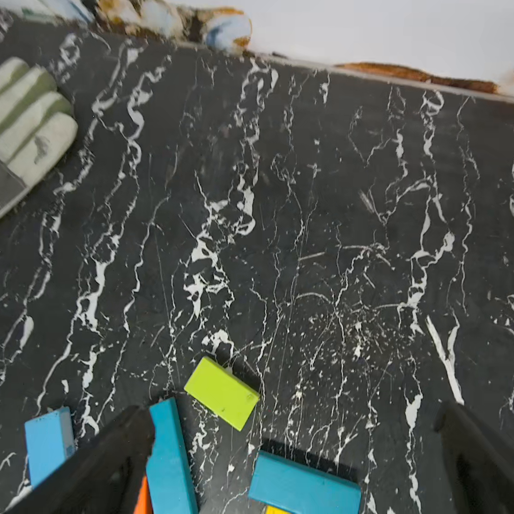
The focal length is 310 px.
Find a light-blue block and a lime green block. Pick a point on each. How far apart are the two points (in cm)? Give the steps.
Light-blue block: pixel (290, 486), depth ≈ 24.9 cm
Lime green block: pixel (223, 393), depth ≈ 26.6 cm
Difference across the image ≈ 8.6 cm
Depth difference = 26.6 - 24.9 = 1.7 cm
Distance = sqrt(difference across the image^2 + depth difference^2) = sqrt(8.6^2 + 1.7^2) = 8.8 cm
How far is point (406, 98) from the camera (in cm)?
37.1
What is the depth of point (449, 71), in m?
0.386
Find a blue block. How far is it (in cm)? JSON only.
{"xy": [47, 429], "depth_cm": 25.3}
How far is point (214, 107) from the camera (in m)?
0.358
